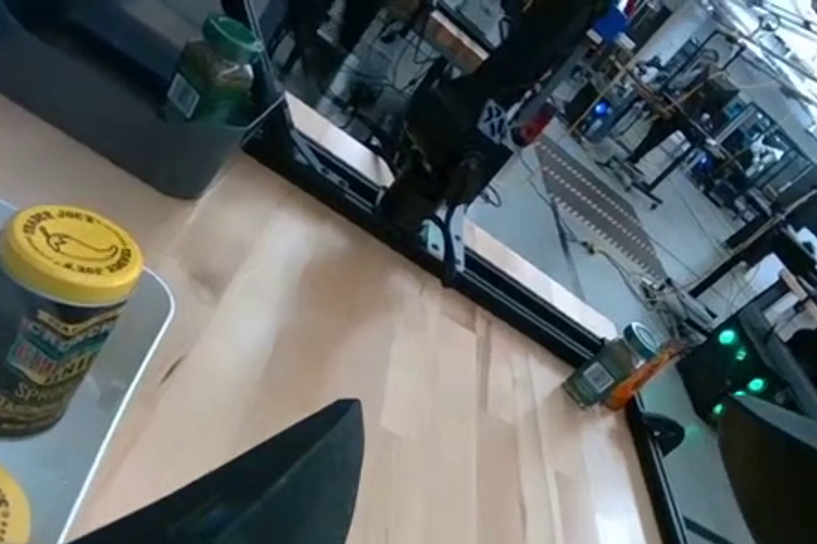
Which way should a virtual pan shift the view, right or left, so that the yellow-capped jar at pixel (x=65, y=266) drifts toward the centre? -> left
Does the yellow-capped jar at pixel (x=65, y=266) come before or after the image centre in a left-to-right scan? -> before
